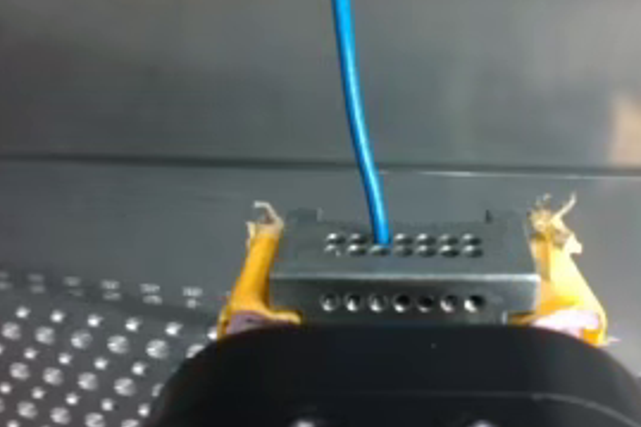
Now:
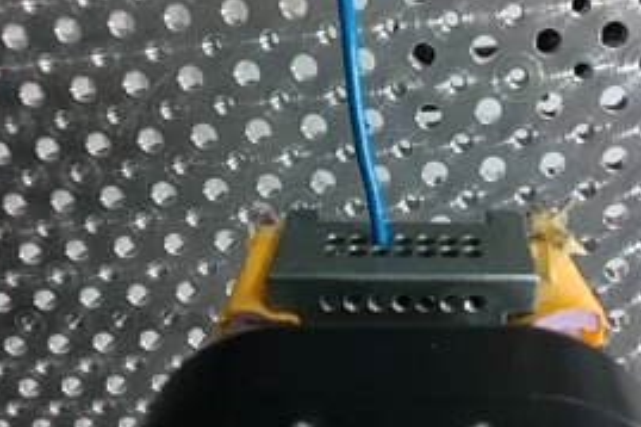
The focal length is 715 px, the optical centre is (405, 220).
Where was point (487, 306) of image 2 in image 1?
moved
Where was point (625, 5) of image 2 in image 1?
out of view
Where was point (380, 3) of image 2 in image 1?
out of view
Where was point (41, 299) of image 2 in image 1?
out of view
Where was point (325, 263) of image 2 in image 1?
moved
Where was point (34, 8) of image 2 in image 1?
out of view
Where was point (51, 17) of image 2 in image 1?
out of view
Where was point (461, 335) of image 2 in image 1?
on the gripper
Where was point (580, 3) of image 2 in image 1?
out of view
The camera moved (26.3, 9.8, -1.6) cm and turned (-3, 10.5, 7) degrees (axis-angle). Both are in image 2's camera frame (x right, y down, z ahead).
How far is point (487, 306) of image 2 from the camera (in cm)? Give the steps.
In image 1: it moved, so can't triangulate
Depth: about 11.0 cm
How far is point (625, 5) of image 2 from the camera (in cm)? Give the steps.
In image 1: out of view, so can't triangulate
Depth: about 24.0 cm
